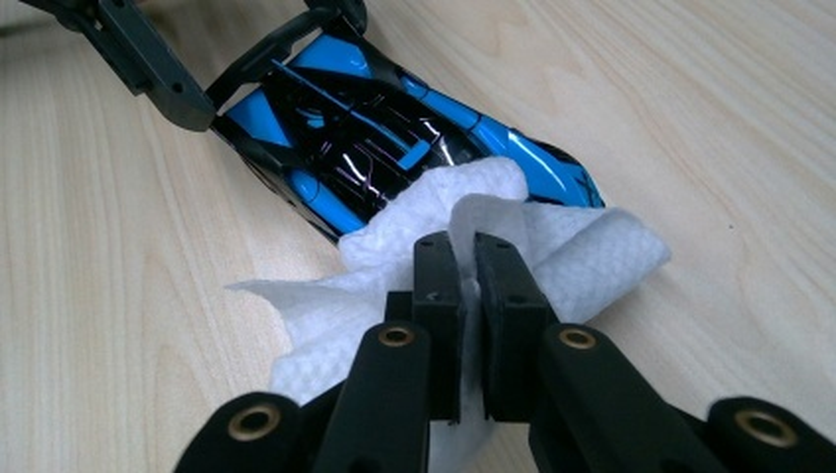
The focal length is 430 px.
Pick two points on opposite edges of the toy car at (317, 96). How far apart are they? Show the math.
Actual size ≈ 6.6 cm
Edges: (259, 176), (362, 36)
Size in pixels = √((362 − 259)² + (176 − 36)²) = 174 px
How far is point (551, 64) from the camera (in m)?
0.182
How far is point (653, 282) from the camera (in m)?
0.133
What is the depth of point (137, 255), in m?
0.169
